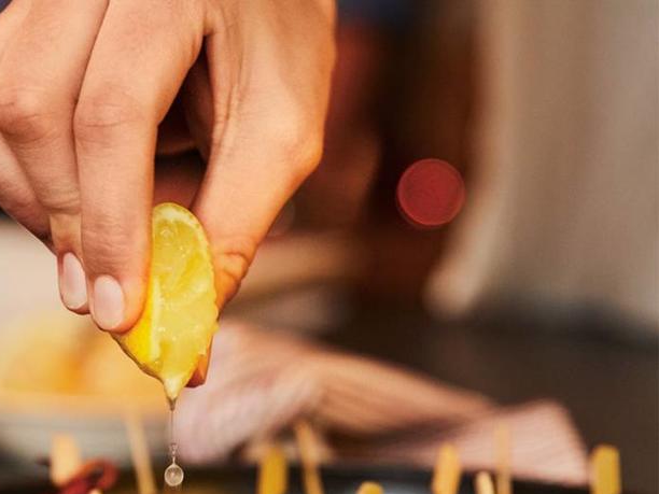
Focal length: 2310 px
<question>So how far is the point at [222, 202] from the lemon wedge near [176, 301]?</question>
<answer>3.8 centimeters</answer>
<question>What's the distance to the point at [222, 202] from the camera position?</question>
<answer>77.4 centimeters</answer>
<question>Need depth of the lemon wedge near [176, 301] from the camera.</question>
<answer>76.5 centimeters</answer>
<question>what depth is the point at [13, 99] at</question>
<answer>73.5 centimeters</answer>
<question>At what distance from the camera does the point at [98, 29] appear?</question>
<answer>73.3 centimeters</answer>
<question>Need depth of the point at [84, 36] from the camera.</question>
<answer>73.2 centimeters</answer>
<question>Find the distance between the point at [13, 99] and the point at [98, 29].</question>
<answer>3.5 centimeters</answer>
